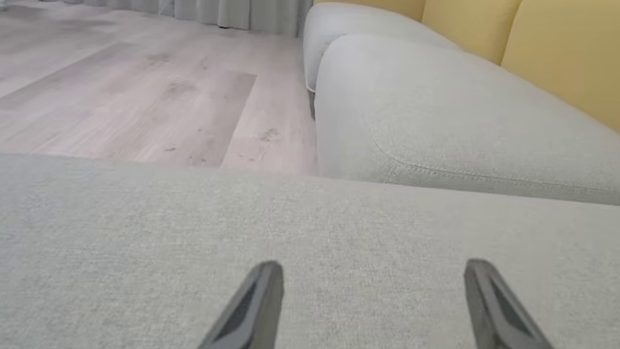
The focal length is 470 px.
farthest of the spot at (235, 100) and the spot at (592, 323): The spot at (235, 100).
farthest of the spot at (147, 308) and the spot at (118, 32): The spot at (118, 32).
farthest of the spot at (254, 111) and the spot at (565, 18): The spot at (254, 111).
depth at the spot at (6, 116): 1.5 m.
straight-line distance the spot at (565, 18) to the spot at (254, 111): 1.1 m.
